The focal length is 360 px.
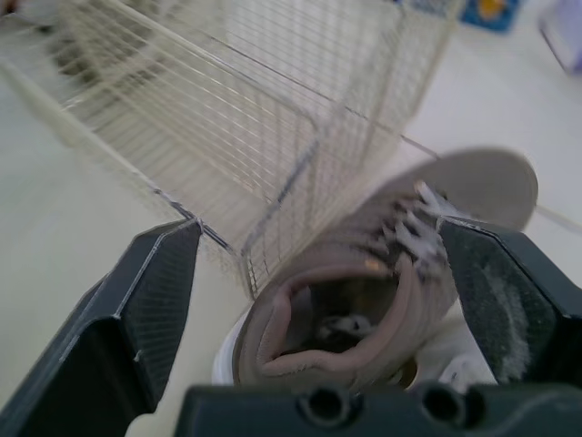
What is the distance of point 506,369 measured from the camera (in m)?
0.070

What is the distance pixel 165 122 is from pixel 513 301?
36.0cm

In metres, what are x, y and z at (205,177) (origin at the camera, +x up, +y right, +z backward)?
(0.038, -0.081, -0.331)

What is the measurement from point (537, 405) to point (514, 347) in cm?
2.5

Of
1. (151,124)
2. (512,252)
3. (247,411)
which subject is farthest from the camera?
(151,124)

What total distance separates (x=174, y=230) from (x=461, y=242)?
7.1 cm

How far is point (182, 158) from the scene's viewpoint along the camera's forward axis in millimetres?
342

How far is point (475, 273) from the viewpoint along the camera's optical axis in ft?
0.271

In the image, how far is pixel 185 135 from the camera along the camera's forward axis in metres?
0.355

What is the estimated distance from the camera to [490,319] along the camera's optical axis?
3.01 inches

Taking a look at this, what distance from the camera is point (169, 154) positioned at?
34.4 cm

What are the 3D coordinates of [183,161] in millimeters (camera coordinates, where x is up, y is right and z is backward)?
(54, -105, -340)

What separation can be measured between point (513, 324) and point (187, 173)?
30.7 centimetres

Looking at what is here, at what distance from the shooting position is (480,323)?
80 mm

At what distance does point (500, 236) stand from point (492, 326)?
0.064 feet

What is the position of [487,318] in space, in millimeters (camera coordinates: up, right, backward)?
(-22, 43, -77)

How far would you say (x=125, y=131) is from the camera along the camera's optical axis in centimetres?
35.4

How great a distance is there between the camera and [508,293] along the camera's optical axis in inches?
2.75

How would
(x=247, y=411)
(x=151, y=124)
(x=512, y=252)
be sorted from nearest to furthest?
1. (x=247, y=411)
2. (x=512, y=252)
3. (x=151, y=124)

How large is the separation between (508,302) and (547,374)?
14 millimetres

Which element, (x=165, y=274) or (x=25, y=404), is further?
(x=165, y=274)

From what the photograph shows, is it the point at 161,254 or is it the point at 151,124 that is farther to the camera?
the point at 151,124
